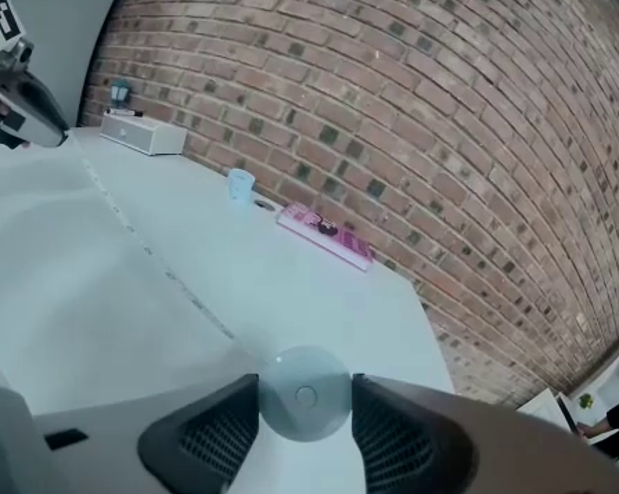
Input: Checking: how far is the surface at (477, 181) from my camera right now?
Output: The depth is 495 millimetres.
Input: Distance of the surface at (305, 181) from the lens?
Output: Approximately 580 millimetres.
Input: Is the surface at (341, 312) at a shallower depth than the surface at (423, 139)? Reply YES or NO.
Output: YES
